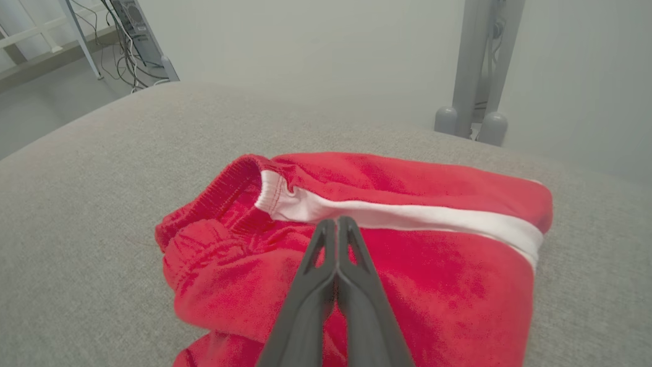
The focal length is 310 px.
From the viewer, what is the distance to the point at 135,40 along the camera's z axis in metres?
1.216

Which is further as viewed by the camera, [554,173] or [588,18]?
[588,18]

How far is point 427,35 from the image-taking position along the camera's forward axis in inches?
19.35

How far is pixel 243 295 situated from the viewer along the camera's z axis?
0.098 metres

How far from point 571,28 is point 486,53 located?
0.108 metres

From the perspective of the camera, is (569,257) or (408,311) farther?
(569,257)

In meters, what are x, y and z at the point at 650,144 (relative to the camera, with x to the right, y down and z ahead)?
(0.439, -0.054, 0.388)

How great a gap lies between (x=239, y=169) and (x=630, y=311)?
203mm

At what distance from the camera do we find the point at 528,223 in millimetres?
123

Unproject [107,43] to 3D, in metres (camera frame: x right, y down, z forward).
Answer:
(-0.975, -0.626, 1.376)

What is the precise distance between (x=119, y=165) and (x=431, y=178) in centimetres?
30.2

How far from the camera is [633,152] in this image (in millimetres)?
406

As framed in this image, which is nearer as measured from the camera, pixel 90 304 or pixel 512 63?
pixel 90 304

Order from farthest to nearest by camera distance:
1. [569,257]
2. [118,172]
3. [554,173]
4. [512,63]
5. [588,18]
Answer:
[512,63] → [588,18] → [118,172] → [554,173] → [569,257]

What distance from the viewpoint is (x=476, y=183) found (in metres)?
0.139

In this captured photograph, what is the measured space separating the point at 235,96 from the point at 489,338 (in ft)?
1.232

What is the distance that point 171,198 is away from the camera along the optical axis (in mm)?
244

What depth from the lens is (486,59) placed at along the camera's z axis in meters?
0.471

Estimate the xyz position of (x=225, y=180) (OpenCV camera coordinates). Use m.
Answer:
(-0.058, -0.001, 0.175)

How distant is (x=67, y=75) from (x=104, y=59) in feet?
0.674

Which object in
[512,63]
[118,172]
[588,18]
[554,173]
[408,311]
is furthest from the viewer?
[512,63]

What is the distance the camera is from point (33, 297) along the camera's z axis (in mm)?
190

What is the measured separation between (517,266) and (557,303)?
0.045m
